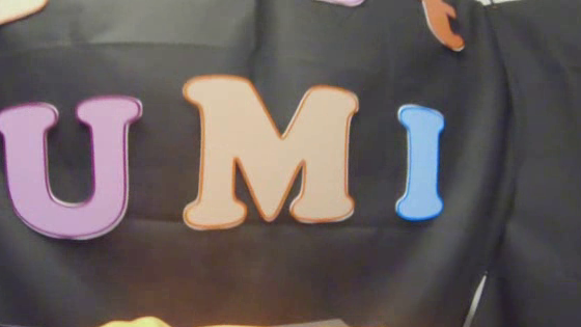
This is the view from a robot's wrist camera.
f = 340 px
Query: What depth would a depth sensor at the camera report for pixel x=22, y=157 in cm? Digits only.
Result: 50.4
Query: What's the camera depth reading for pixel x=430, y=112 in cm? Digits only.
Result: 78.0
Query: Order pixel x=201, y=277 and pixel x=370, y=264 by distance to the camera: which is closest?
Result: pixel x=201, y=277
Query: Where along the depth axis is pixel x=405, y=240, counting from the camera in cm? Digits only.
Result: 75.1
